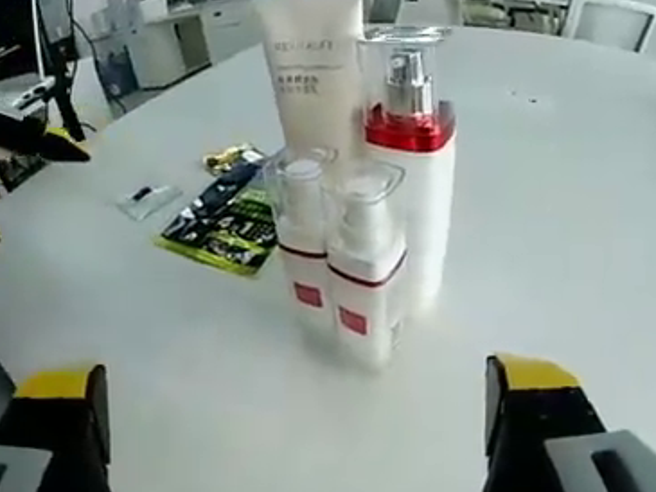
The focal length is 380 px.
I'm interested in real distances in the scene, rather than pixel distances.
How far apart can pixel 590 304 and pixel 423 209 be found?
15.3 cm

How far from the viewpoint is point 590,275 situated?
0.751 feet

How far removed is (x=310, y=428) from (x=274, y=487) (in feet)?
0.126

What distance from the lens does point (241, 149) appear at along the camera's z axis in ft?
1.416

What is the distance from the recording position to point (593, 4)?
2.291ft

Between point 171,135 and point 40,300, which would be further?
point 171,135

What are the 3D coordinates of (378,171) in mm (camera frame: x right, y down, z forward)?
(20, -29, 144)

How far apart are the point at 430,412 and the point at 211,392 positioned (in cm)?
12.4

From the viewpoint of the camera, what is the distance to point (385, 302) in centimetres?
16.4

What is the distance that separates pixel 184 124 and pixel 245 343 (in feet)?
1.398

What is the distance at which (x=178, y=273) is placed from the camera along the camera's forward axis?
28.5 cm

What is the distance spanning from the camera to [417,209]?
173mm

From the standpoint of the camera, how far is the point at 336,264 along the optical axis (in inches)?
6.19

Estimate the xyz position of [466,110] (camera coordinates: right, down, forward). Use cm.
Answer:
(18.5, -17.3, 45.2)

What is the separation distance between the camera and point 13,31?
0.440m

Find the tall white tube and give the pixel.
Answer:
(313, 78)

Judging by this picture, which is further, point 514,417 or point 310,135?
point 310,135

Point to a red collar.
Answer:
[410, 133]

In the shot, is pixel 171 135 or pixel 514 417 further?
pixel 171 135
